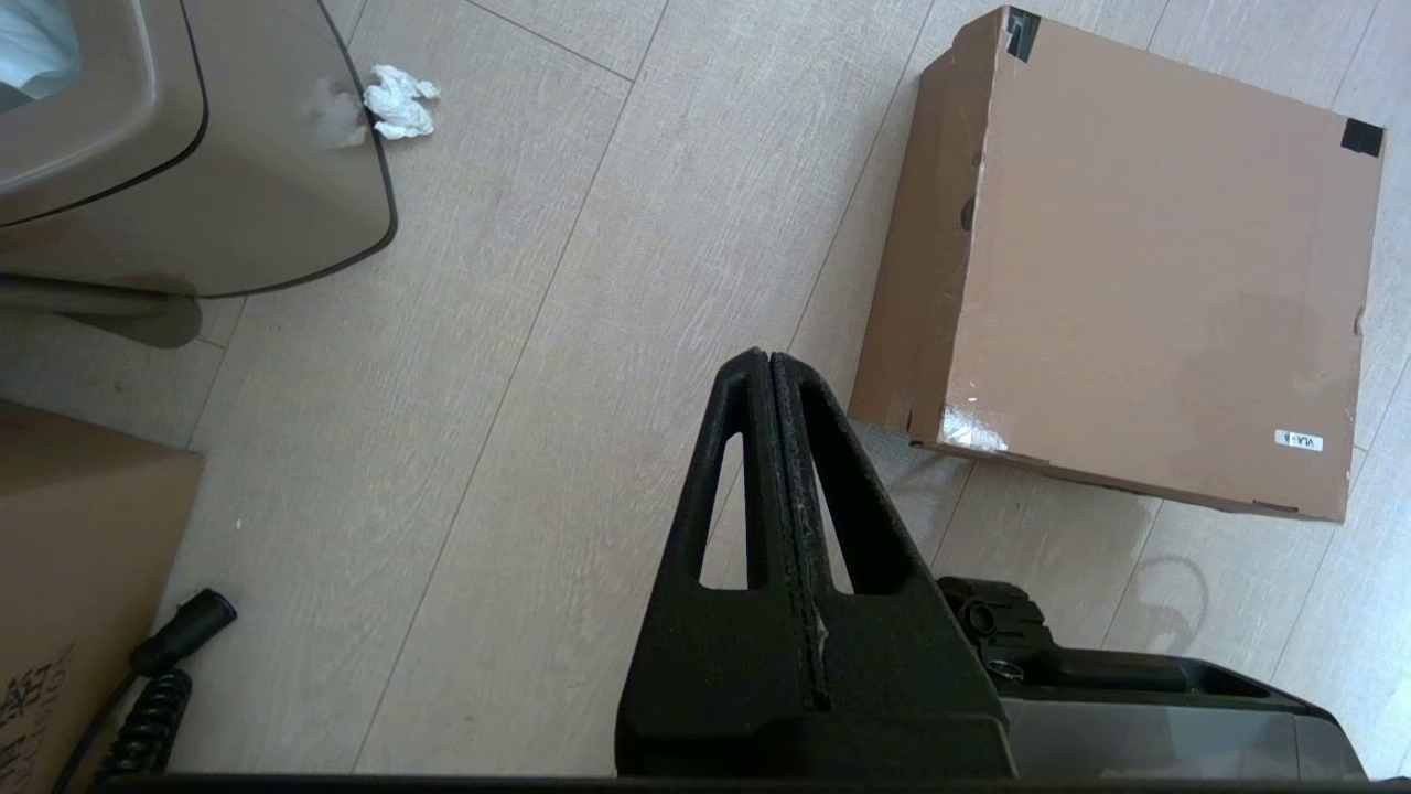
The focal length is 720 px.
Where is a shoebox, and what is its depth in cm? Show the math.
Location: (1146, 277)
Opposite edges: (892, 210), (1361, 315)
Size in pixels = √((1361 - 892)² + (315 - 210)²) = 481 px
Actual size ≈ 35.2 cm
Depth = focal length · actual size / size in pixels = 720 · 35.2 / 481 = 52.7 cm
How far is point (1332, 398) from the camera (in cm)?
52.6
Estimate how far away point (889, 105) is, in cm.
59.4
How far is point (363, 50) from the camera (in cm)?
53.5
